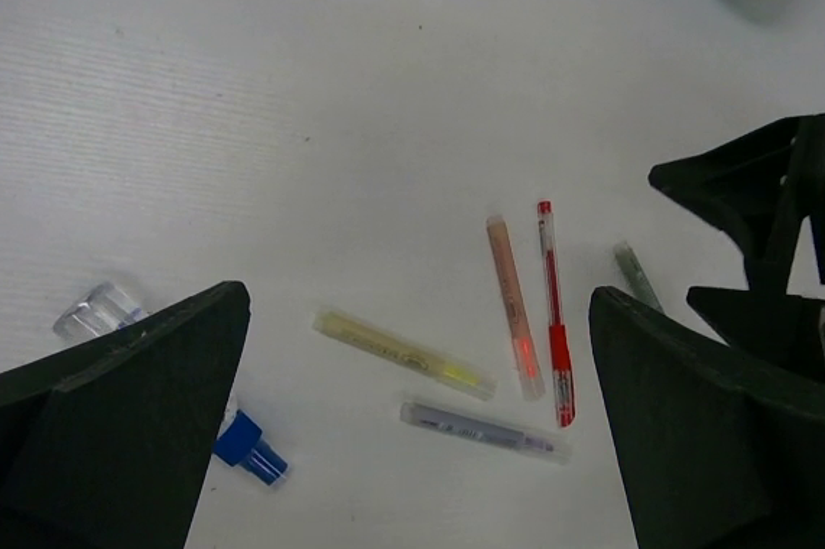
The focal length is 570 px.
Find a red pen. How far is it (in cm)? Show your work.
Pixel: (565, 409)
Opposite edges: (546, 201), (567, 425)
Span in the image = sqrt((567 - 546)^2 + (425 - 201)^2) = 225 px
Actual span: about 15.0 cm
Depth = focal length * actual span / span in the image = 570 * 15.0 / 225 = 38.0 cm
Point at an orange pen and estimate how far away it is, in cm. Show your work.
Pixel: (523, 347)
Opposite edges: (496, 217), (535, 400)
Span in the image = sqrt((535 - 496)^2 + (400 - 217)^2) = 187 px
Actual span: about 12.1 cm
Depth = focal length * actual span / span in the image = 570 * 12.1 / 187 = 36.9 cm
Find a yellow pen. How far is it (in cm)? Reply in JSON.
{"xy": [337, 325], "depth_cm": 31.6}
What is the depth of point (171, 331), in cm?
10.7
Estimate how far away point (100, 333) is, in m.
0.26
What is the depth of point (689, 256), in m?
0.44
